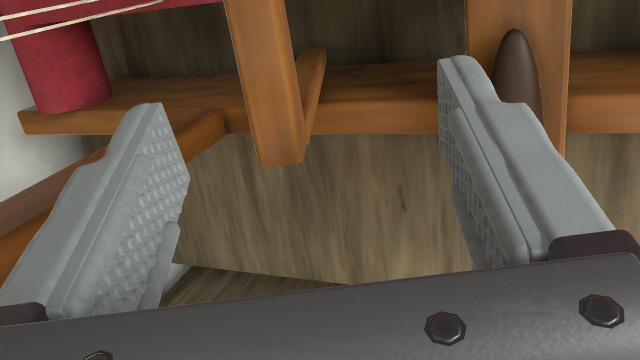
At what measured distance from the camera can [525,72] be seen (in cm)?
24.8

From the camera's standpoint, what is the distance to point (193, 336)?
6.6cm

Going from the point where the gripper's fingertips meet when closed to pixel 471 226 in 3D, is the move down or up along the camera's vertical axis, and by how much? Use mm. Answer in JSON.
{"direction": "down", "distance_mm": 28}

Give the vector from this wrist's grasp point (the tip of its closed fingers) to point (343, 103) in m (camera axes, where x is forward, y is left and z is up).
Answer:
(0.169, -0.019, 0.031)

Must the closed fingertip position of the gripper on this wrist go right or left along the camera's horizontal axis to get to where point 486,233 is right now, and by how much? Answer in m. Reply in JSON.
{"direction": "right", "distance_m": 0.040}

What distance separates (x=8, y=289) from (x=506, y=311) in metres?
0.084

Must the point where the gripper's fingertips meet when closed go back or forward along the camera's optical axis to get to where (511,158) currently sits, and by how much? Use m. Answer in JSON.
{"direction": "back", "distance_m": 0.053}

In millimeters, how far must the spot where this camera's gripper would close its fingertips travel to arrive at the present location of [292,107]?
56

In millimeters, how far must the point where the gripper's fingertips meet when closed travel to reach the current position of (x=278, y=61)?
55

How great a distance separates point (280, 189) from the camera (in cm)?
49.6

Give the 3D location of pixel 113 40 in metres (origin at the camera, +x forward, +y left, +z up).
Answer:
(0.493, 0.197, 0.133)

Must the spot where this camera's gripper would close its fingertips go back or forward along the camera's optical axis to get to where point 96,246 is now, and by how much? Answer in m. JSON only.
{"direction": "back", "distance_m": 0.053}

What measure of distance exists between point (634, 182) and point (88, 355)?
0.400 metres

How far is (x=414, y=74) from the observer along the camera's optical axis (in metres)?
0.356

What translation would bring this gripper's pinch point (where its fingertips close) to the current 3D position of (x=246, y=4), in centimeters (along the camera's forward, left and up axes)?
(3.8, 2.3, 4.8)

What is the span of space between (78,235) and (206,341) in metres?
0.051

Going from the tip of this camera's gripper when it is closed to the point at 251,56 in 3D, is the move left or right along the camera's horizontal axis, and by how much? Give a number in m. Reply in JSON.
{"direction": "left", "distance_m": 0.022}

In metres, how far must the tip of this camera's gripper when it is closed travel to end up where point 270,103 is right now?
0.057

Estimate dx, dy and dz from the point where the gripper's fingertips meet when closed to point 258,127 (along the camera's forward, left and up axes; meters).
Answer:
(0.058, 0.021, 0.004)

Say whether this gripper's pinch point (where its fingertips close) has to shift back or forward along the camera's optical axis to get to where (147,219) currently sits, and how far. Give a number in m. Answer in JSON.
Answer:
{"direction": "back", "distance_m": 0.026}
